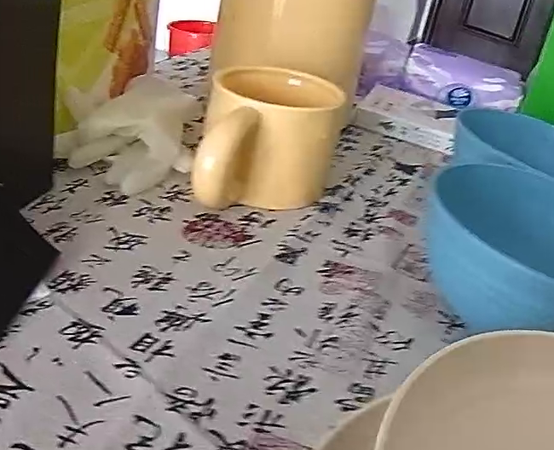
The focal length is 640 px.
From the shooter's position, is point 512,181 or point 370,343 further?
point 512,181

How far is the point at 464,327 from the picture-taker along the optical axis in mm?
356

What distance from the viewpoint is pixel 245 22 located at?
1.755 feet

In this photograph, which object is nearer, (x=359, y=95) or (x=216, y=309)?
(x=216, y=309)

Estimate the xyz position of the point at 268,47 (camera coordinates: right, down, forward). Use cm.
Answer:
(-1.1, -15.3, 53.6)

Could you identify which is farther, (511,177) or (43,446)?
(511,177)

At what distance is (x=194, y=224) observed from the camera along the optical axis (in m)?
0.410

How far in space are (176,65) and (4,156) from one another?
14.97 inches

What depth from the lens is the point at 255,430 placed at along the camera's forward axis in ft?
0.867

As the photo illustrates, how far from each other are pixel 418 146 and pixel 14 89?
1.271ft

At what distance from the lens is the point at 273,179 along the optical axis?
16.95 inches

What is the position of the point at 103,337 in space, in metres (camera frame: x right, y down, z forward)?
(-0.086, 0.052, 0.302)

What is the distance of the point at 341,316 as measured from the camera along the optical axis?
13.62 inches

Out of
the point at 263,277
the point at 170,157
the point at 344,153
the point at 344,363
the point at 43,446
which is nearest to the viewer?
the point at 43,446

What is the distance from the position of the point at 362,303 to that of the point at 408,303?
0.097 ft

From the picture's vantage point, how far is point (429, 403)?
0.187m

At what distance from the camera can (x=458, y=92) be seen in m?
0.680

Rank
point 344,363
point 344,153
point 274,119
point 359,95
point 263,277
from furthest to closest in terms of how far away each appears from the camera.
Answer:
point 359,95 > point 344,153 > point 274,119 > point 263,277 > point 344,363

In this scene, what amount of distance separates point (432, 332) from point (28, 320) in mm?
219

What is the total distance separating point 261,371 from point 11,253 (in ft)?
0.491

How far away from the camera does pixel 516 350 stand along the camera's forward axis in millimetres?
210

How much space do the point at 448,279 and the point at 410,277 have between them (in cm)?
7.1

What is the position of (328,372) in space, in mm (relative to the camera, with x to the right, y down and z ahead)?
(25, 72, 305)
